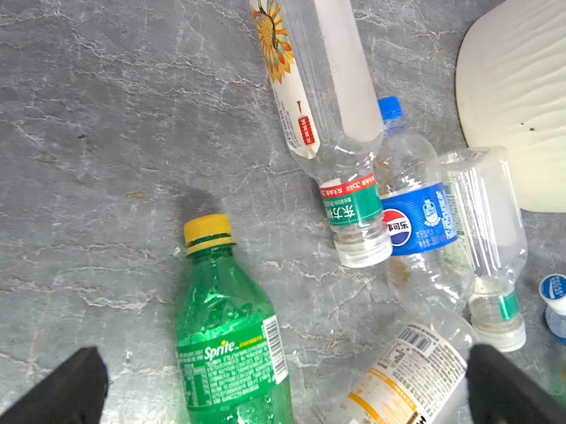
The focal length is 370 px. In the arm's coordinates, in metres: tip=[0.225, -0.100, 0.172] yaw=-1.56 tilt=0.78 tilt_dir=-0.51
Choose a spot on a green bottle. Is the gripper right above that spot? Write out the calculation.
Green bottle: pixel (229, 339)
Where the gripper would land: (164, 292)
Offset right in the image ≈ 0.025 m
Offset up in the image ≈ -0.018 m
Image right, in the arm's axes = (cos(yaw), sin(yaw)) = (cos(-1.56), sin(-1.56)) = (0.011, -1.000)
Image up, in the arm's axes = (-sin(yaw), cos(yaw)) = (1.000, 0.011)
Move = offset right × image right + offset up × image up = 0.025 × (0.011, -1.000) + (-0.018) × (1.000, 0.011) = (-0.018, -0.025) m
New position = tip + move = (0.225, -0.100) + (-0.018, -0.025) = (0.207, -0.125) m
Length of the move = √((-0.018)² + (-0.025)²) = 0.031 m
Lined up (within 0.02 m)? 0.031 ≥ 0.02, so no
